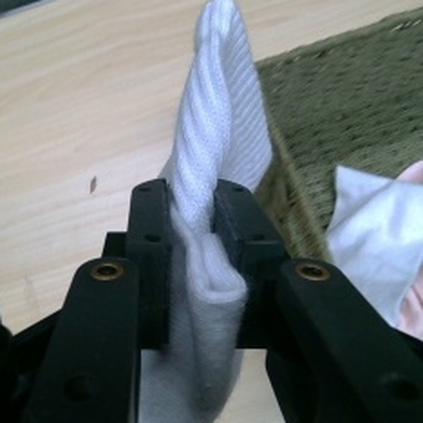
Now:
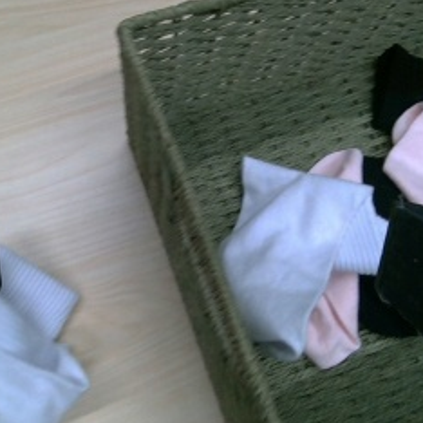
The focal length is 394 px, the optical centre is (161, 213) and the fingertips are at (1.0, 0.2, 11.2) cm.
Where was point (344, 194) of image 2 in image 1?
out of view
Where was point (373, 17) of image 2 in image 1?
out of view
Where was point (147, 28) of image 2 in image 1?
[265, 70]
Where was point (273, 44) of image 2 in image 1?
[367, 70]
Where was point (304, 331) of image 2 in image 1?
[396, 314]
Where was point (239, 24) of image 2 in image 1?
[339, 59]
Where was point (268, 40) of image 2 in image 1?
[362, 68]
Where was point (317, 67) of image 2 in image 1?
[405, 84]
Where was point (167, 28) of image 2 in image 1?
[281, 68]
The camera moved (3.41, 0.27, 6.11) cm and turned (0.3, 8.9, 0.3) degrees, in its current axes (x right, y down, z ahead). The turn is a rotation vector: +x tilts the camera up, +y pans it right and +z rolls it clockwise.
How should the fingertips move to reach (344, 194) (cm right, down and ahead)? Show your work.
Same point in image 1: out of view, so can't triangulate
Depth by eye ~ 24.9 cm
Right of the camera = (x - centre x) * depth / focal length = (344 - 161) * 24.9 / 394 = 11.6 cm
Down from the camera = (y - centre y) * depth / focal length = (194 - 213) * 24.9 / 394 = -1.2 cm
From the fingertips = (right, down, depth) - fingertips = (11.6, -1.2, 24.9) - (1.0, 0.2, 11.2) = (10.6, -1.4, 13.7) cm
Between the fingers? no
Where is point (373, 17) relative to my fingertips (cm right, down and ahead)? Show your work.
Same point in image 1: out of view, so can't triangulate
Depth by eye ~ 26.3 cm
Right of the camera ~ 14.3 cm
Down from the camera ~ -13.3 cm
From the fingertips = (right, down, depth) - fingertips = (14.3, -13.3, 26.3) - (1.0, 0.2, 11.2) = (13.3, -13.5, 15.1) cm
Between the fingers? no
